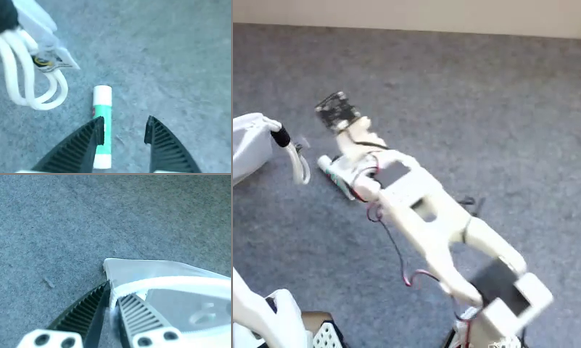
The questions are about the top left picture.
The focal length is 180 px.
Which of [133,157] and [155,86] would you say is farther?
[155,86]

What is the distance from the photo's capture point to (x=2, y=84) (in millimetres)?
204

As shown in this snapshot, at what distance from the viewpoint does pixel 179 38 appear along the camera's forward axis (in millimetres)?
241

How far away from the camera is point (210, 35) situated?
0.805 ft

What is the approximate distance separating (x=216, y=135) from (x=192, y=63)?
0.301 feet

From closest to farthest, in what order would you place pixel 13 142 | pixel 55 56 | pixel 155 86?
1. pixel 55 56
2. pixel 13 142
3. pixel 155 86

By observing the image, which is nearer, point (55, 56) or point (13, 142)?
point (55, 56)

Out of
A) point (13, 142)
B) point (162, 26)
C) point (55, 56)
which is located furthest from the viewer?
point (162, 26)

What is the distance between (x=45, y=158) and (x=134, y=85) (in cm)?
14.4

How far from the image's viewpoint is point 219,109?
0.207 meters

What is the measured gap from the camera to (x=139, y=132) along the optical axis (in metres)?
0.194

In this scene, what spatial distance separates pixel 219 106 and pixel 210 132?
3.5cm

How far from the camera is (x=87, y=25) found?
0.241m

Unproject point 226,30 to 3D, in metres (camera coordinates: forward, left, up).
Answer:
(0.250, -0.156, 0.079)

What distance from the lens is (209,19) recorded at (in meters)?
0.256

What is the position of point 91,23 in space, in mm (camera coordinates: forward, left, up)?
(242, 33, 86)

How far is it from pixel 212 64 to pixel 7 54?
227 mm

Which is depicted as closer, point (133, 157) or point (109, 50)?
point (133, 157)

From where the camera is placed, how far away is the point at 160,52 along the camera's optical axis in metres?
0.231

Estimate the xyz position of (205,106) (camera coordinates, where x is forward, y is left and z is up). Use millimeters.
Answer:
(208, -106, -24)

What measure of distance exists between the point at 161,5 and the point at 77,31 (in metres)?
0.129

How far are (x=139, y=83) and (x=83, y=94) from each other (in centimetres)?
6.8

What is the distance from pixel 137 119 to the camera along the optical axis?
0.651ft
